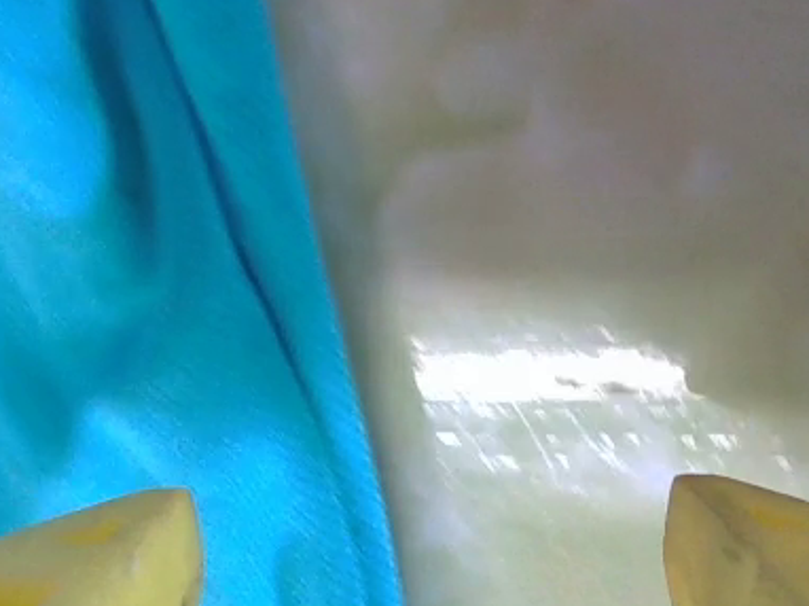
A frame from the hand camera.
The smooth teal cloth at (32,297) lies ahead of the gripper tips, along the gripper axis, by 5.2 cm.
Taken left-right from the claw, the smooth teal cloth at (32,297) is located 6.8 cm left.
